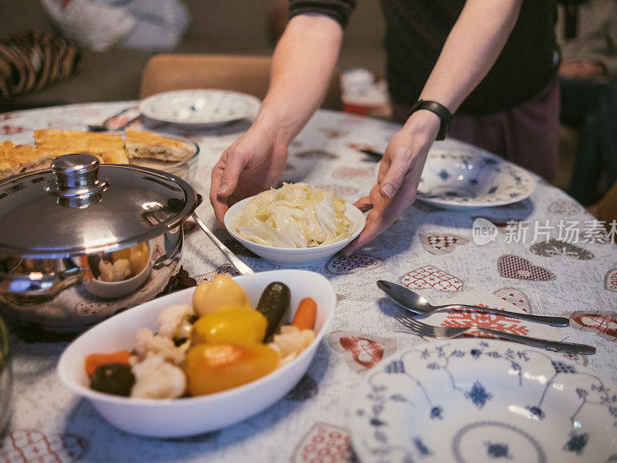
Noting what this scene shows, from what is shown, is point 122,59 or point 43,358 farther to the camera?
point 122,59

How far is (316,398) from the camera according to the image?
0.59 metres

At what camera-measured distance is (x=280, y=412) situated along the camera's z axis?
0.57 m

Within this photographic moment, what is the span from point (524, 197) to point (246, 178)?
576 mm

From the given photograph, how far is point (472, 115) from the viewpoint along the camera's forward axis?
1.60 metres

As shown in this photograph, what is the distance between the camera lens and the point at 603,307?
30.0 inches

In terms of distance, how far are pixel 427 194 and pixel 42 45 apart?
9.28ft

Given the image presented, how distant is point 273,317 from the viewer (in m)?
0.61

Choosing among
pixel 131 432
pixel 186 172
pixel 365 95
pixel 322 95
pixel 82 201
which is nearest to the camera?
pixel 131 432

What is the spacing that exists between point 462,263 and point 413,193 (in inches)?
6.3

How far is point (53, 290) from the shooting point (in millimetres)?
592

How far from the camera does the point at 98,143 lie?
3.39 ft

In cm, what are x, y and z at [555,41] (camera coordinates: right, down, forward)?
(73, -56, 149)

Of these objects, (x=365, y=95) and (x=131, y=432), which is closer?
(x=131, y=432)

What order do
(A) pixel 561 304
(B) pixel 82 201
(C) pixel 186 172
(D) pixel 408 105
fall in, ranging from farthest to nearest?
(D) pixel 408 105 > (C) pixel 186 172 > (A) pixel 561 304 > (B) pixel 82 201

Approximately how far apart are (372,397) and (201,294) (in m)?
0.23

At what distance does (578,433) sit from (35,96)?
10.6 ft

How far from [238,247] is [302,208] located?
0.15 m

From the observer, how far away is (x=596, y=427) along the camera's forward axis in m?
0.53

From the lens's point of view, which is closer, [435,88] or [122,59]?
[435,88]

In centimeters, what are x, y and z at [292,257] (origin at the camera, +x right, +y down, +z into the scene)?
(-3, 4, 81)

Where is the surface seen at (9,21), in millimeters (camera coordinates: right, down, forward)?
(-1863, -1311, 3235)

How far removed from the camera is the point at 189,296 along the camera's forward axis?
64 cm
